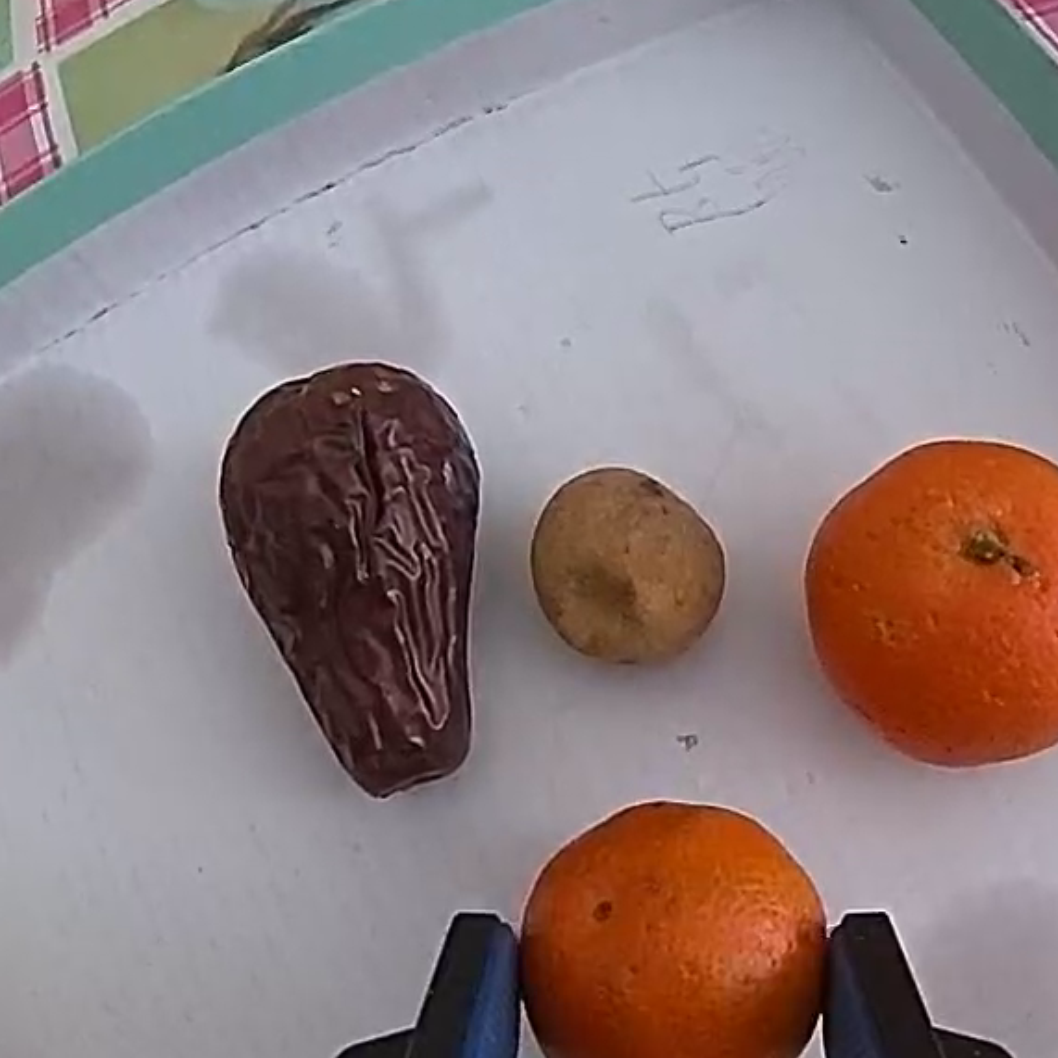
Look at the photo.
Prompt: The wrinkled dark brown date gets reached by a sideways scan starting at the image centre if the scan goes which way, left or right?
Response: left

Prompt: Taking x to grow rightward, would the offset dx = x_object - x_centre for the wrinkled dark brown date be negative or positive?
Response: negative

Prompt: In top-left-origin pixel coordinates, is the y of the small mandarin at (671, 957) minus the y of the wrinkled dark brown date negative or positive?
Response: positive

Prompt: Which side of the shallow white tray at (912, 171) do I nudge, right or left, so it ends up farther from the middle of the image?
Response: left

